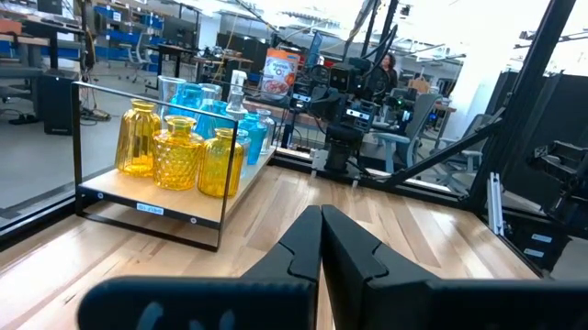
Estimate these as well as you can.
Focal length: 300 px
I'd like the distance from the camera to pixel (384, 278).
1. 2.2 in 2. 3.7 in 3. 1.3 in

1

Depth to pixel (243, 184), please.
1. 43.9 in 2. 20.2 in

2

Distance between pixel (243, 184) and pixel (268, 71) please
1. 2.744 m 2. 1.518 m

2

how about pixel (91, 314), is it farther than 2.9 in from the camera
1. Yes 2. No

2

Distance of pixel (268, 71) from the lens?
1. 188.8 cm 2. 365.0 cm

1

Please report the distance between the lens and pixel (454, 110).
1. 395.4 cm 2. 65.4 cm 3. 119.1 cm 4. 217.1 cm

1

